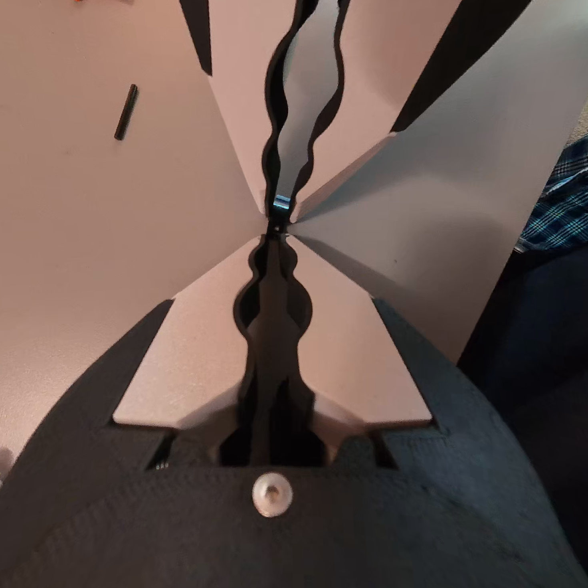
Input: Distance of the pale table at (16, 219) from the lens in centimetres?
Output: 13.9 cm.
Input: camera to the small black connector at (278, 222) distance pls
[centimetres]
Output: 15.4 cm.
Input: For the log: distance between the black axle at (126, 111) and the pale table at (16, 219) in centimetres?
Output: 7.4 cm.
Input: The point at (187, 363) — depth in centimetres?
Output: 7.5 cm.
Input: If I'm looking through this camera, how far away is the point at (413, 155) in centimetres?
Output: 17.0 cm.
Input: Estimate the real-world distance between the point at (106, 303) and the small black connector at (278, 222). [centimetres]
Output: 8.7 cm.
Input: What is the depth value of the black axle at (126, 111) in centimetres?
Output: 15.1 cm.
